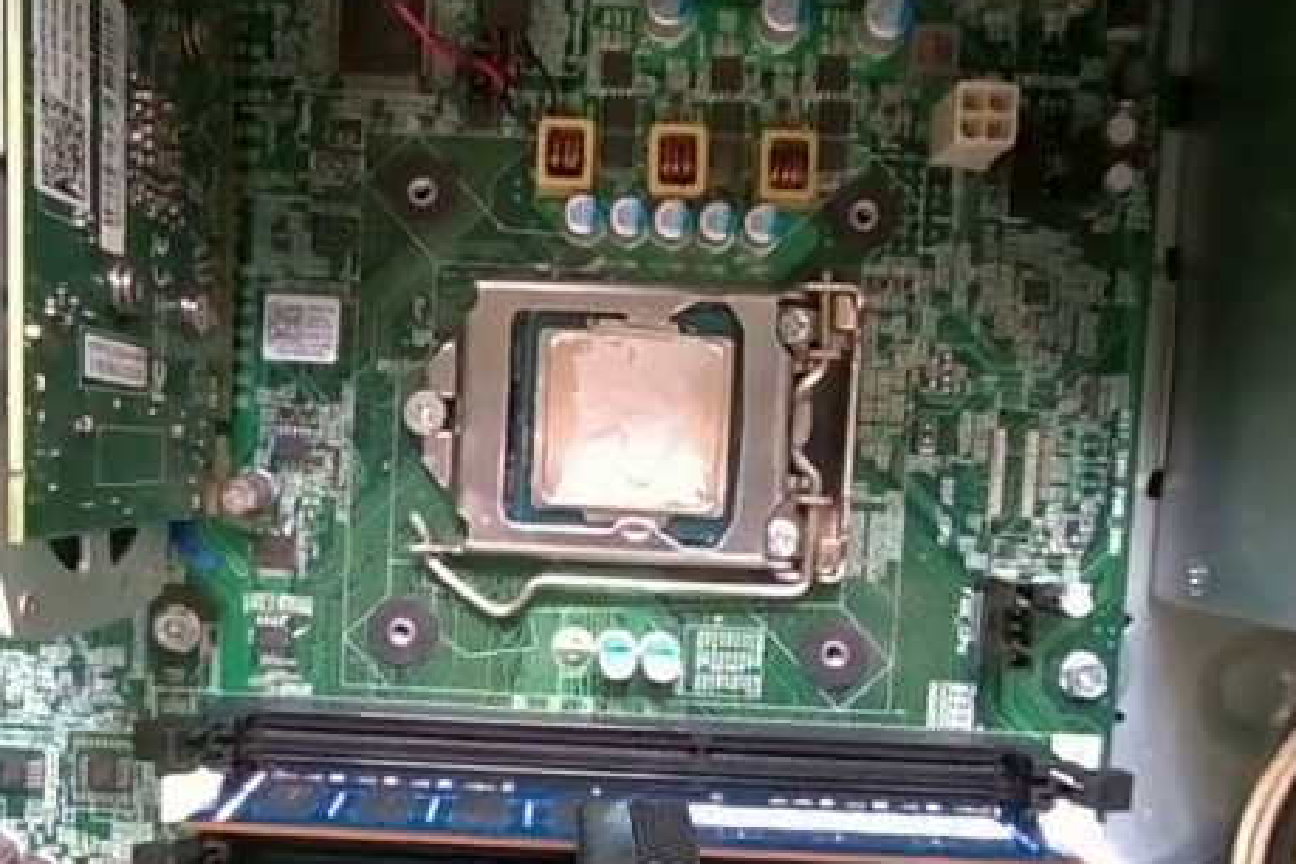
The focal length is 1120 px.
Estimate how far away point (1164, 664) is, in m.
0.20
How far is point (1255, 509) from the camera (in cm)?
17.2
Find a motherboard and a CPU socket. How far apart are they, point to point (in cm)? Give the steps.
Motherboard: at (537, 286), depth ≈ 18.6 cm
CPU socket: at (659, 430), depth ≈ 18.6 cm
Gap in the image plane ≈ 3.1 cm
Depth gap = 18.6 − 18.6 = 0.0 cm
Straight-line distance = √(gap in the image plane² + depth gap²) = √(3.1² + 0.0²) = 3.1 cm
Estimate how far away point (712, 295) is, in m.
0.19
